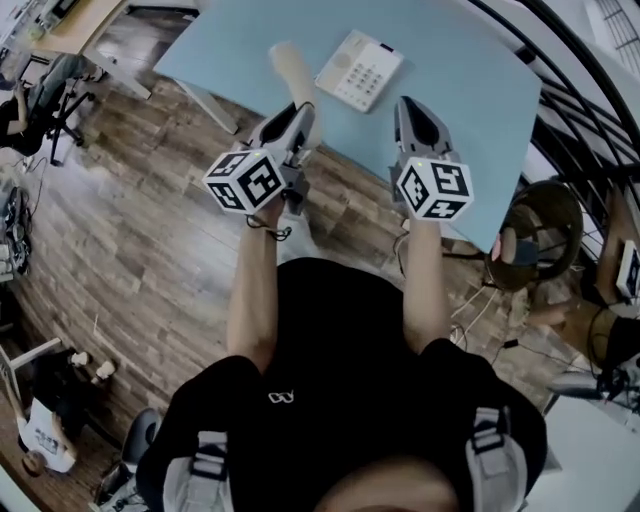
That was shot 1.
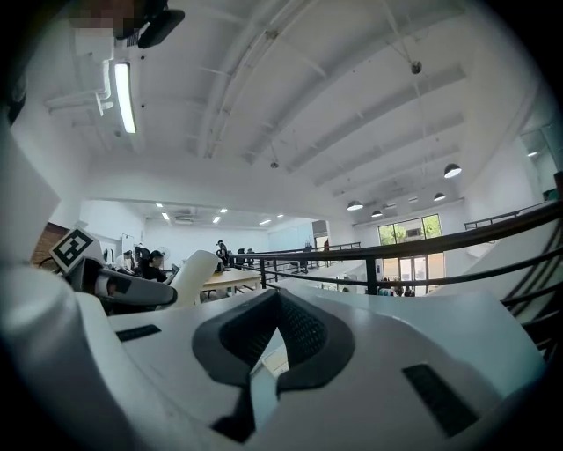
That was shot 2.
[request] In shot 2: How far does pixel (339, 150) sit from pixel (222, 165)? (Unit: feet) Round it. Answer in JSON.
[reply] {"result_ft": 12}
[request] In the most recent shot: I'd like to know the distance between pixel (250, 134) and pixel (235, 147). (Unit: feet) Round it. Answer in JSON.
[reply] {"result_ft": 2}
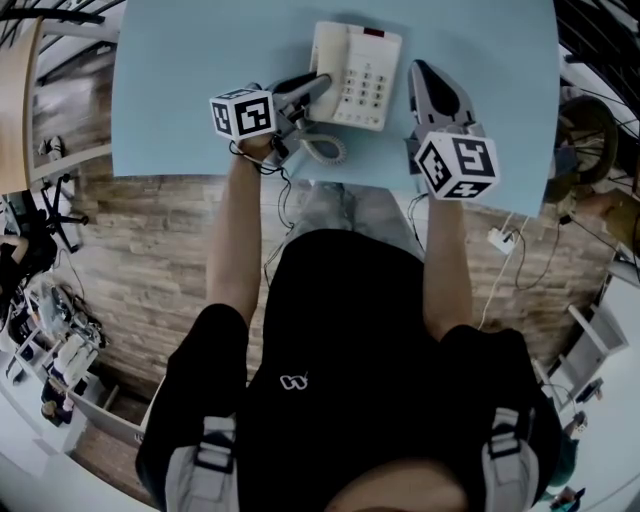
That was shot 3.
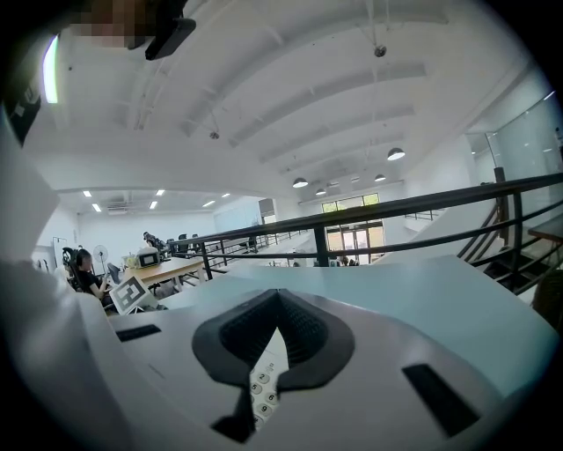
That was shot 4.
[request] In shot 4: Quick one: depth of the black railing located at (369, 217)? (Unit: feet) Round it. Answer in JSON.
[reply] {"result_ft": 2}
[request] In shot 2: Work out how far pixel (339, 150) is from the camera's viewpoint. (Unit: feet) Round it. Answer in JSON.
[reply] {"result_ft": 12}
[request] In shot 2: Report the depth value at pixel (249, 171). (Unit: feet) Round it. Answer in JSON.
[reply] {"result_ft": 13}
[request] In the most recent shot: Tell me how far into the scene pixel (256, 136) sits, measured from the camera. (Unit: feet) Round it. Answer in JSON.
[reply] {"result_ft": 12}
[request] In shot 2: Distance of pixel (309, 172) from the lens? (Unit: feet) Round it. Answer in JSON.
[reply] {"result_ft": 16}
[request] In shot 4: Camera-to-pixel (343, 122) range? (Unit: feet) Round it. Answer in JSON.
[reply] {"result_ft": 11}
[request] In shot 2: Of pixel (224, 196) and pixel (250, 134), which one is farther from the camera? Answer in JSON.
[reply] {"result": "pixel (224, 196)"}
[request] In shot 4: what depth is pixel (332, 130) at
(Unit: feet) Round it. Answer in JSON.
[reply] {"result_ft": 12}
